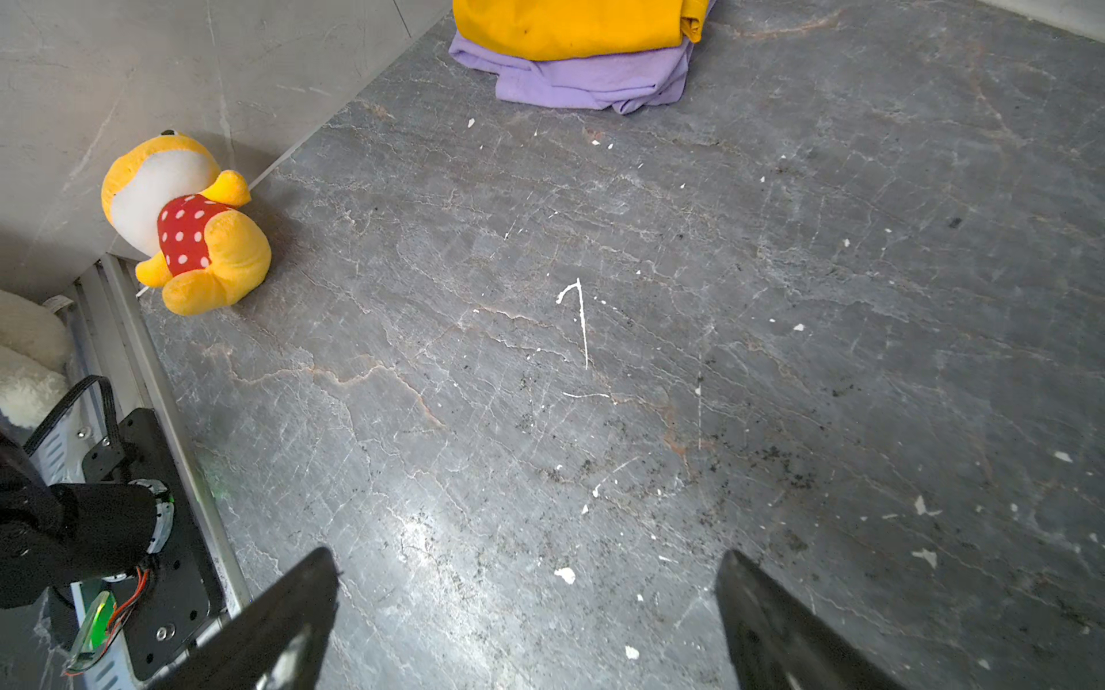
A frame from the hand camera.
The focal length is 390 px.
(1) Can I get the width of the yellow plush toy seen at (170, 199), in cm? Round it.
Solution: 12
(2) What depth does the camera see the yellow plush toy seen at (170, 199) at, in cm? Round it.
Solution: 35
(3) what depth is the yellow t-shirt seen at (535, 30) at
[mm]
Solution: 321
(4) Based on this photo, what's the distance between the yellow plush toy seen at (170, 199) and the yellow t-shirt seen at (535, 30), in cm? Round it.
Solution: 35
